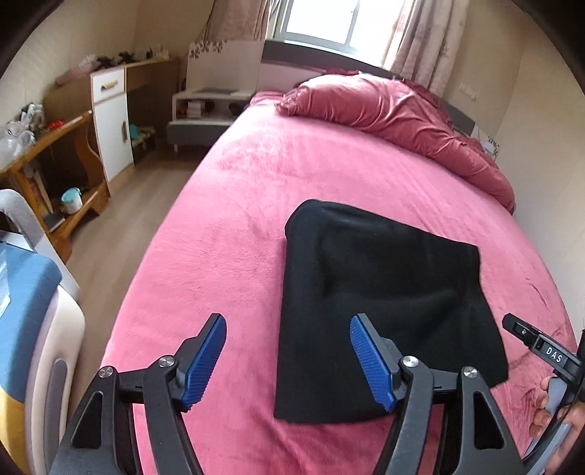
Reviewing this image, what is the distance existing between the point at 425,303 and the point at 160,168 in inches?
59.17

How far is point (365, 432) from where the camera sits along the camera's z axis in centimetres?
15.7

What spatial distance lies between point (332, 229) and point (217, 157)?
14.04 inches

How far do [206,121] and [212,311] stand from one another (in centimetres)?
141.8

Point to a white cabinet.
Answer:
[111, 121]

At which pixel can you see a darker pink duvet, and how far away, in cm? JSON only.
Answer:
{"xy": [395, 117], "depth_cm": 79.2}

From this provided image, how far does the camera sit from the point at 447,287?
8.60 inches

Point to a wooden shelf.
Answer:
[48, 171]

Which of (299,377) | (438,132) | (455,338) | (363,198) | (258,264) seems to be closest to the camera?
(299,377)

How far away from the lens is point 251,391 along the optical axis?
175 millimetres

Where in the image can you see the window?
(329,22)

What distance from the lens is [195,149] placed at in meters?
1.408

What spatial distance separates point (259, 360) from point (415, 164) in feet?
2.863

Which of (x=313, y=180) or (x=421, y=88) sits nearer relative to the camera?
(x=313, y=180)

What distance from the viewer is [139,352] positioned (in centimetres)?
17.2

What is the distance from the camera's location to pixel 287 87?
1.255 metres

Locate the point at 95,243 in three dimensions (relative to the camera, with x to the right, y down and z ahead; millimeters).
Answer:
(-853, -42, 735)

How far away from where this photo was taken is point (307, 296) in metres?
0.183

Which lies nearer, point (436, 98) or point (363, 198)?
point (363, 198)

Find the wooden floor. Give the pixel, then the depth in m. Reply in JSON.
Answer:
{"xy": [146, 204], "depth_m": 0.961}

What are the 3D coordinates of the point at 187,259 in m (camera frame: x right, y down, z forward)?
(-0.123, 0.008, 0.259)

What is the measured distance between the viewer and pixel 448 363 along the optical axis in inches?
5.89

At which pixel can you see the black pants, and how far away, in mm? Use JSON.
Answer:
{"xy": [384, 303], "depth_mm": 189}
